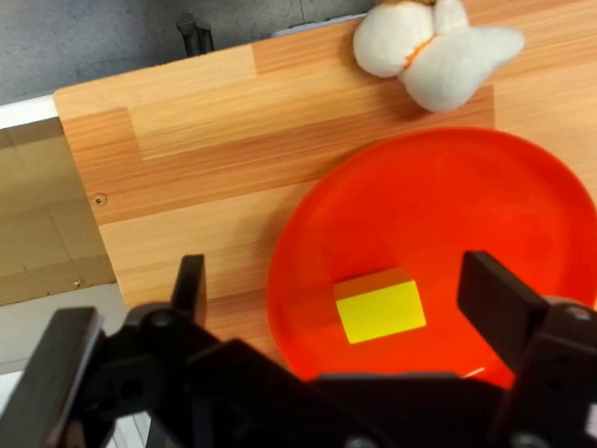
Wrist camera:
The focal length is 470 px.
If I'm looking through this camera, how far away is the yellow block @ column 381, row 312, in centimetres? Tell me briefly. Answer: Looking through the camera, the yellow block @ column 381, row 312 is about 24.5 centimetres away.
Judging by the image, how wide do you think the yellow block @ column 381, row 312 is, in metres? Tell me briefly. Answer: The breadth of the yellow block @ column 381, row 312 is about 0.042 metres.
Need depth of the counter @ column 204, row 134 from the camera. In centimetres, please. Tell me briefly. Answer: The camera sees the counter @ column 204, row 134 at a depth of 25.1 centimetres.
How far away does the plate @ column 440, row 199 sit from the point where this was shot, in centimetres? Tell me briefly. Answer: The estimated depth of the plate @ column 440, row 199 from the camera is 26.3 centimetres.
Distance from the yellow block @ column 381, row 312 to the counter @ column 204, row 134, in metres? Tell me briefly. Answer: From the counter @ column 204, row 134 to the yellow block @ column 381, row 312 it is 0.132 metres.
